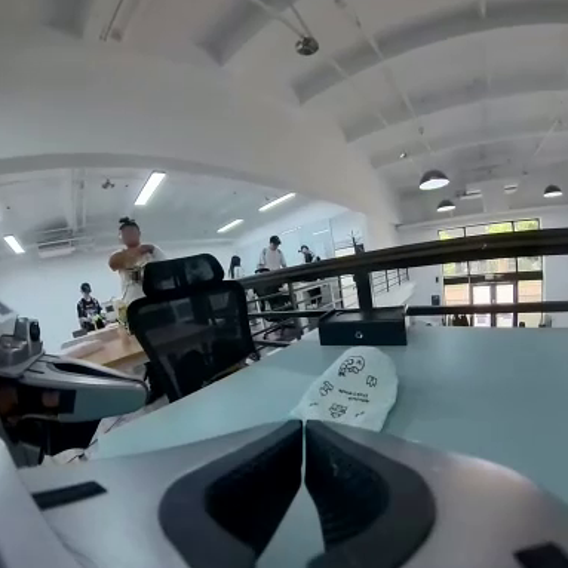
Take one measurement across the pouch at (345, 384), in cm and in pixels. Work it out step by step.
Physical size ≈ 13.8 cm
Endpoints: (315, 380), (396, 392)
Apparent size = √((396 − 315)² + (392 − 380)²) = 82 px
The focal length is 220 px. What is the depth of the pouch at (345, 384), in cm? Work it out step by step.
Depth = focal length × physical size ÷ apparent size = 220 × 13.8 ÷ 82 = 37.0 cm
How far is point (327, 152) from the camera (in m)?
3.489
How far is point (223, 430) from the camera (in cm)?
33.6
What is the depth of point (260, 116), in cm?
237.5
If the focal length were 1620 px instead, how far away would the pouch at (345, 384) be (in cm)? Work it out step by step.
Depth = focal length × physical size ÷ apparent size = 1620 × 13.8 ÷ 82 = 272.6 cm
